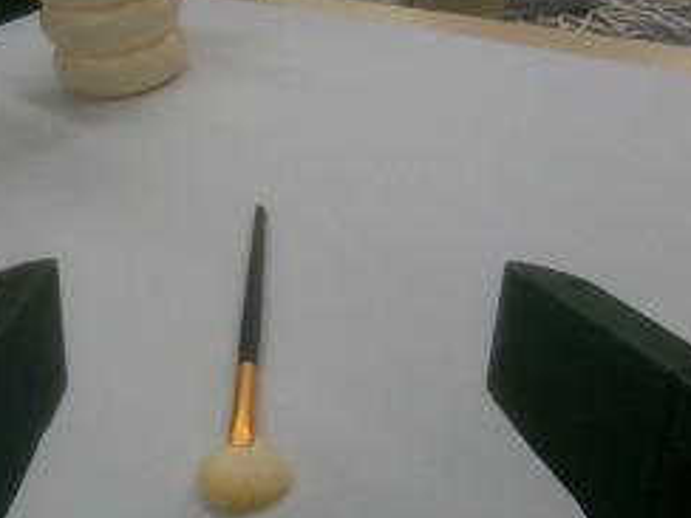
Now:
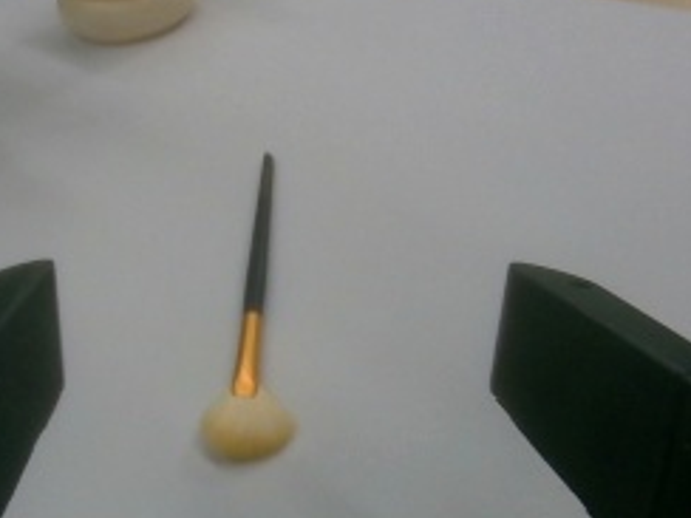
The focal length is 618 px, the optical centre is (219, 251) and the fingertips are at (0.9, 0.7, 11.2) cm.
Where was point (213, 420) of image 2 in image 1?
[211, 471]
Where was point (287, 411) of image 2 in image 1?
[284, 461]
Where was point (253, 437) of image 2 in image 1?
[251, 489]
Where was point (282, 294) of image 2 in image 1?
[276, 341]
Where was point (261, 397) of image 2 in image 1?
[258, 447]
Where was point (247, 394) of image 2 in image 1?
[244, 444]
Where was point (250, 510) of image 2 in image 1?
out of view
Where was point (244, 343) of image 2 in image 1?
[240, 393]
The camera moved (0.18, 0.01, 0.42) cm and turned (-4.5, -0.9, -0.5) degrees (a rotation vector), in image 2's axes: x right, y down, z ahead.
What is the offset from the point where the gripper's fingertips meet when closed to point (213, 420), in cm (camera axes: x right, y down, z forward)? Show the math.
In image 1: (211, 471)
Lens distortion: small
With the camera's turn undone = (211, 471) rotated by (4.5, 0.9, 0.5) degrees = (219, 418)
Parallax in x = 219 − 213 = 6 px, too small to triangulate
Estimated depth ≈ 19.7 cm
Right of the camera = (x − centre x) × depth / focal length = (213 − 219) × 19.7 / 618 = -0.2 cm
Down from the camera = (y − centre y) × depth / focal length = (420 − 251) × 19.7 / 618 = 5.4 cm
From the fingertips = (right, down, depth) − fingertips = (-0.2, 5.4, 19.7) − (0.9, 0.7, 11.2) = (-1.1, 4.7, 8.5) cm
Between the fingers? no
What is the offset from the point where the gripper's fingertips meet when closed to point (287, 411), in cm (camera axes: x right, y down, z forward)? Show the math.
In image 1: (284, 461)
Lens distortion: small
With the camera's turn undone = (284, 461) rotated by (4.5, 0.9, 0.5) degrees = (291, 409)
Parallax in x = 291 − 287 = 4 px, too small to triangulate
Estimated depth ≈ 20.5 cm
Right of the camera = (x − centre x) × depth / focal length = (287 − 219) × 20.5 / 618 = 2.3 cm
Down from the camera = (y − centre y) × depth / focal length = (411 − 251) × 20.5 / 618 = 5.3 cm
From the fingertips = (right, down, depth) − fingertips = (2.3, 5.3, 20.5) − (0.9, 0.7, 11.2) = (1.4, 4.6, 9.3) cm
Between the fingers? no
